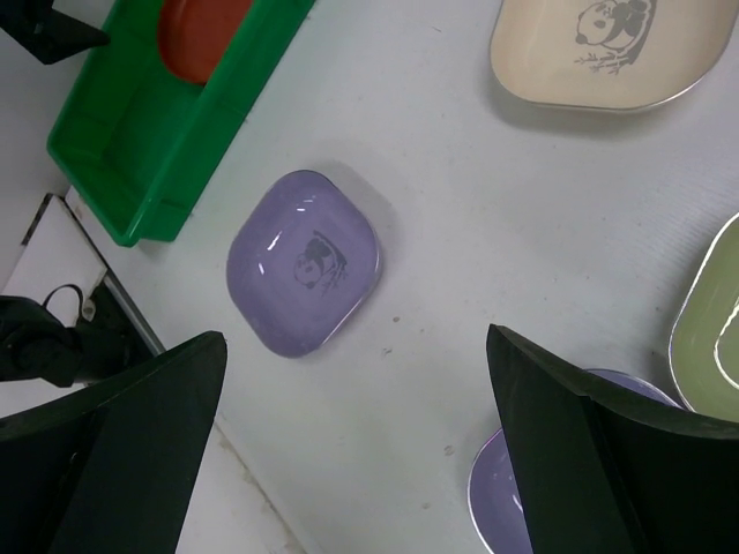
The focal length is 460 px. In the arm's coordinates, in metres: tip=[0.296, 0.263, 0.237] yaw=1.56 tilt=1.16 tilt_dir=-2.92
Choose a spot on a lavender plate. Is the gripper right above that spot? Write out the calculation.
Lavender plate: at (304, 256)
Going straight down, the gripper lands at: (502, 363)
Error right in the picture ≈ -0.175 m
Error up in the picture ≈ 0.103 m
Picture right, in the arm's axes = (cos(yaw), sin(yaw)) = (cos(1.56), sin(1.56)) = (0.011, 1.000)
Picture up, in the arm's axes = (-sin(yaw), cos(yaw)) = (-1.000, 0.011)
Move = error right × picture right + error up × picture up = -0.175 × (0.011, 1.000) + 0.103 × (-1.000, 0.011) = (-0.105, -0.174) m
New position = tip + move = (0.296, 0.263) + (-0.105, -0.174) = (0.191, 0.089) m
Length of the move = √((-0.105)² + (-0.174)²) = 0.203 m
Lined up (within 0.02 m)? 0.203 ≥ 0.02, so no
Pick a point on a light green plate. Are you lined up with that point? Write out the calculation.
Light green plate: at (704, 341)
Going straight down, the gripper lands at: (502, 363)
Error right in the picture ≈ 0.121 m
Error up in the picture ≈ 0.009 m
Picture right, in the arm's axes = (cos(yaw), sin(yaw)) = (cos(1.56), sin(1.56)) = (0.011, 1.000)
Picture up, in the arm's axes = (-sin(yaw), cos(yaw)) = (-1.000, 0.011)
Move = error right × picture right + error up × picture up = 0.121 × (0.011, 1.000) + 0.009 × (-1.000, 0.011) = (-0.008, 0.121) m
New position = tip + move = (0.296, 0.263) + (-0.008, 0.121) = (0.288, 0.384) m
Length of the move = √((-0.008)² + 0.121²) = 0.121 m
Lined up (within 0.02 m)? 0.121 ≥ 0.02, so no
